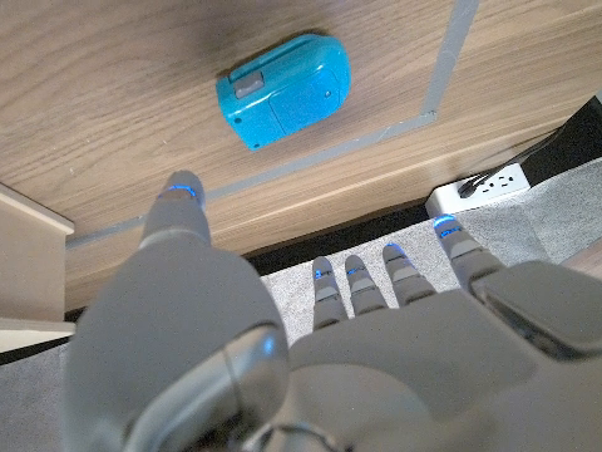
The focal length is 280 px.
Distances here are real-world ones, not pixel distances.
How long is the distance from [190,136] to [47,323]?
0.193 m

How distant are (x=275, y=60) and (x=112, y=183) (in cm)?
19.1

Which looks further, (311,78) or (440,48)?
(440,48)

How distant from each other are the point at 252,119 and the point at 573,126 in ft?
1.807

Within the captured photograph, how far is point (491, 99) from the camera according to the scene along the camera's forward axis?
0.964 ft

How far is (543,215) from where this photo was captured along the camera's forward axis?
451 millimetres

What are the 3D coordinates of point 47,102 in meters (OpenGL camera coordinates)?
(-0.160, 0.071, -0.178)

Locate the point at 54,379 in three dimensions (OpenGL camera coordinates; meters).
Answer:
(-0.477, -0.274, -0.522)

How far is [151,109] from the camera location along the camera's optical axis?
7.90 inches

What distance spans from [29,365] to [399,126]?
0.777 metres

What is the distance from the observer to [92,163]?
232 mm

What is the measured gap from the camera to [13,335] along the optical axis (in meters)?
0.216

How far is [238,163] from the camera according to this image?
282 mm

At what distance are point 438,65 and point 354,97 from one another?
0.229 ft

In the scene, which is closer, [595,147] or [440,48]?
[440,48]

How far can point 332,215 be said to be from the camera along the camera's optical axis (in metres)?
0.477

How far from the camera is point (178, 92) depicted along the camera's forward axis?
0.194m

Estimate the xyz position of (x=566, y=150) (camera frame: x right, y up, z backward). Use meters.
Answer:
(0.429, 0.112, -0.459)

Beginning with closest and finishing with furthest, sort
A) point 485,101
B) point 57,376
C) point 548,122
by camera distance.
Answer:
point 485,101 < point 548,122 < point 57,376

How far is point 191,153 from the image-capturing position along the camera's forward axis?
0.252 meters

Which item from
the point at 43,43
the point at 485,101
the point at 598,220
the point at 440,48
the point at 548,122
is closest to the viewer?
the point at 43,43

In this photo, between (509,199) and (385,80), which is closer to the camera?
(385,80)

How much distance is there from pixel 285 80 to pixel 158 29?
0.073m
